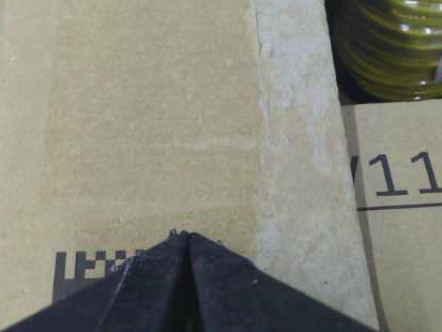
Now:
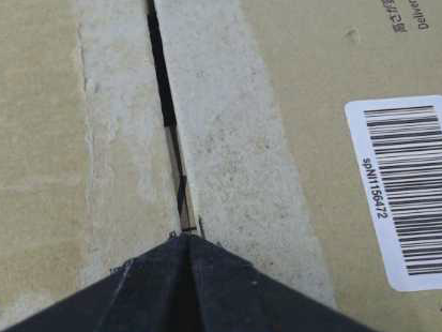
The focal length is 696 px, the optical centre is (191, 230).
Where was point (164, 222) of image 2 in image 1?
[339, 195]
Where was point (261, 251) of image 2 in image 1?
[437, 237]
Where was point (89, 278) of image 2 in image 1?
[264, 244]
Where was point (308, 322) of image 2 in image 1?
on the gripper
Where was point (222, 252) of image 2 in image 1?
on the gripper
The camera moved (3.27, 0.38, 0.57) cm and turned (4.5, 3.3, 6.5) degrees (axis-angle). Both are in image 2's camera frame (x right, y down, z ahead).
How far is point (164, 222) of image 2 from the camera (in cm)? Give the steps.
Match in image 1: (339, 195)
Lens distortion: small
Corrected for the turn = (339, 195) rotated by (-4.5, -3.3, -6.5) degrees = (296, 236)
Parallax in x = 296 - 164 = 132 px
Pixels from centre = 296 - 191 = 105 px
Depth = (focal length * move right - pixels from centre * move ahead) / parallax = (696 * 3.27 - 105 * 0.57) / 132 = (2275.92 - 59.85) / 132 = 2216.07 / 132 = 16.8 cm
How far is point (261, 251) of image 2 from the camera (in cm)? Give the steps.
Match in image 1: (437, 237)
Lens distortion: small
Corrected for the turn = (437, 237) rotated by (-4.5, -3.3, -6.5) degrees = (396, 266)
Parallax in x = 396 - 261 = 135 px
Pixels from centre = 396 - 191 = 205 px
Depth = (focal length * move right - pixels from centre * move ahead) / parallax = (696 * 3.27 - 205 * 0.57) / 135 = (2275.92 - 116.85) / 135 = 2159.07 / 135 = 16.0 cm
